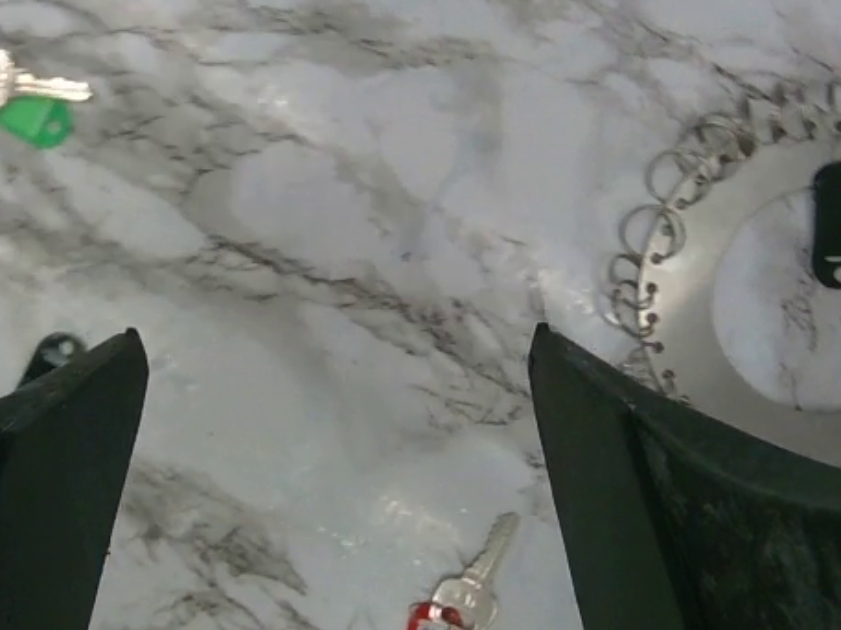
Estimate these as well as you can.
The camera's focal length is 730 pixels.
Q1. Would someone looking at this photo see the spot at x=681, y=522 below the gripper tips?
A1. Yes.

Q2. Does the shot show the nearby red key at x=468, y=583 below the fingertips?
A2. Yes.

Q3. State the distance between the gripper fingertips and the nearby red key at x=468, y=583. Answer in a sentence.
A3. I'd put it at 18.3 cm.

